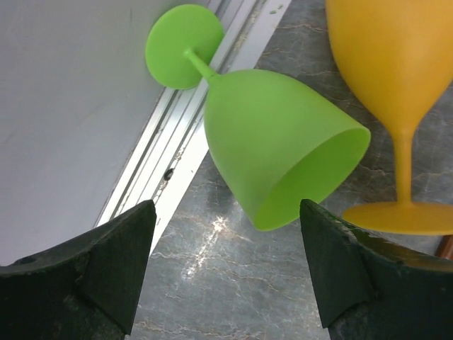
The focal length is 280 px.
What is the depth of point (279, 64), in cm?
21.7
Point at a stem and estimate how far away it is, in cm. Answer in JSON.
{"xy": [401, 142], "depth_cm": 16.9}
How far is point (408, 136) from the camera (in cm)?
16.7
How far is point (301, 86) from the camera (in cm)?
15.6
